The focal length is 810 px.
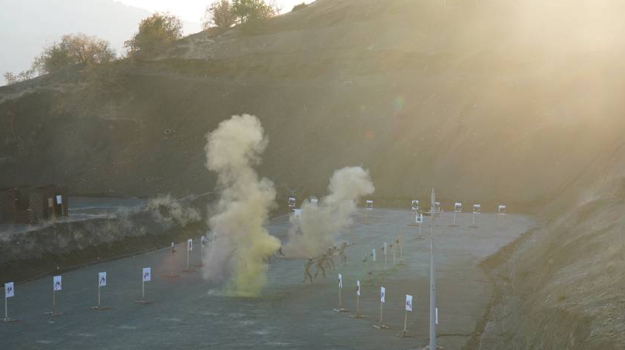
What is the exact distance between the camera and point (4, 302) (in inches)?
1543

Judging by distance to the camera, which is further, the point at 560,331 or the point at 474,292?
the point at 474,292

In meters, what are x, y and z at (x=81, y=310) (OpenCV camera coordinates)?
(-10.71, 6.31, 37.40)

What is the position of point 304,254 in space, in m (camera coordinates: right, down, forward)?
(-0.54, 5.29, 53.29)

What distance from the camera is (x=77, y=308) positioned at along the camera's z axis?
124ft

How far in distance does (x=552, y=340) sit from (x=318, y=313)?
1409 centimetres

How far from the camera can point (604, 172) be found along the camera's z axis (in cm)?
7402

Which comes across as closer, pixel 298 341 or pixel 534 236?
pixel 298 341

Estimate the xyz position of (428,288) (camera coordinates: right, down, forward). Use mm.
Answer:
(6013, 5897, 41724)

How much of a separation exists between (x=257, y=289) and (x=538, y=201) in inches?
1705

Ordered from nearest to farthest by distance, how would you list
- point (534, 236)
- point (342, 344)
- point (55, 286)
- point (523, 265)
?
1. point (342, 344)
2. point (55, 286)
3. point (523, 265)
4. point (534, 236)

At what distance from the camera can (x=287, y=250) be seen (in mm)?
54241

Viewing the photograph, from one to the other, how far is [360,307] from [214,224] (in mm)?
12482

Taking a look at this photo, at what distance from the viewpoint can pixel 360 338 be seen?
31.5 meters

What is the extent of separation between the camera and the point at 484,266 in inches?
1911

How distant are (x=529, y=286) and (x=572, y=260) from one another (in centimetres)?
233

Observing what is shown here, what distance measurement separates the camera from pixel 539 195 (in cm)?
7773

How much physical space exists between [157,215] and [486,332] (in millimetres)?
36835

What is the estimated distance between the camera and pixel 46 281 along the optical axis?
46.3m

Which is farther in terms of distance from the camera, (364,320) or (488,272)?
(488,272)

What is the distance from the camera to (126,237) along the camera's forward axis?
58070 millimetres

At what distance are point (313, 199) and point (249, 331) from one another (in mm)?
24255

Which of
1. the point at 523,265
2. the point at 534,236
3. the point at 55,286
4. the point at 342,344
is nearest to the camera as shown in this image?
the point at 342,344
